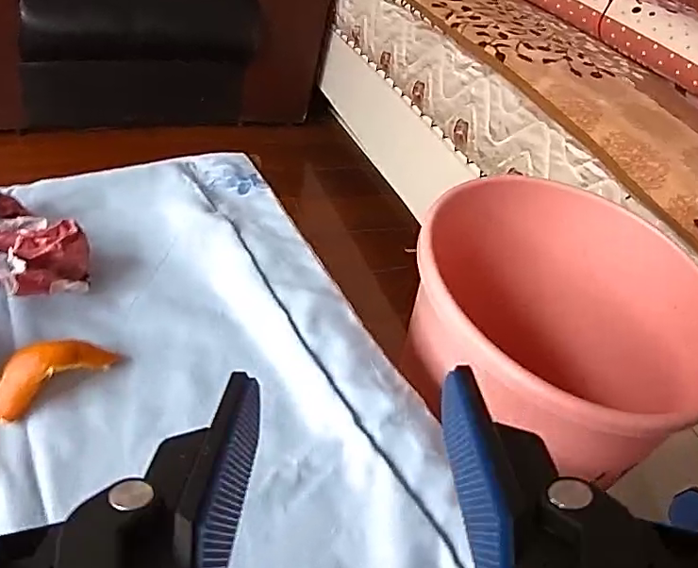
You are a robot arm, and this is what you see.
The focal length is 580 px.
how far away is the light blue cloth near (254, 559) from the larger crumpled wrapper near (16, 248)
Roughly is fine.
19 cm
how far past the light blue cloth near (254, 559) is the pink bin near (575, 333), depth-wise
Roughly is fine.
26 cm
How much is the distance from the pink bin near (575, 333) to the orange peel near (47, 374)? Roughly is fine.
40 cm
Who is nearer to the camera, the spot at pixel (129, 342) or the orange peel near (47, 374)?
the orange peel near (47, 374)
How much more distant from the viewpoint is the spot at pixel (13, 71) than the larger crumpled wrapper near (16, 248)? Roughly is fine.
82 cm
